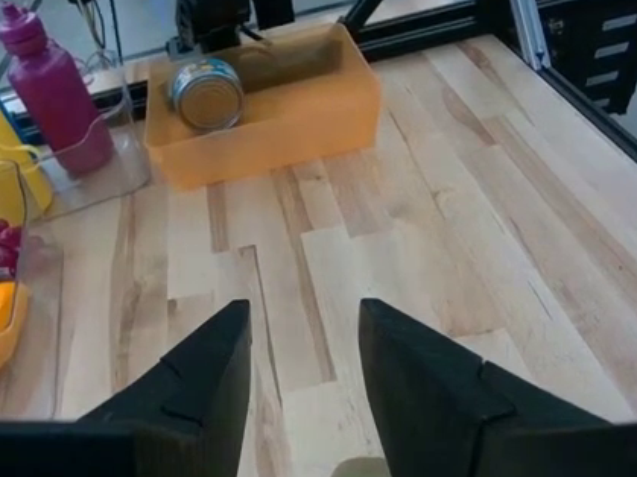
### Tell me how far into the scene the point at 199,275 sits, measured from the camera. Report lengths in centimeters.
45.2

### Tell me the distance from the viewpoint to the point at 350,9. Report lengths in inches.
24.8

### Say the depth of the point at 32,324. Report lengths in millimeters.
433

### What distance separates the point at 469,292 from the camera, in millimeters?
410

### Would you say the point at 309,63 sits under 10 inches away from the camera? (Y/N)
N

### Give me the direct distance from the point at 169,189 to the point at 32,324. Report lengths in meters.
0.201

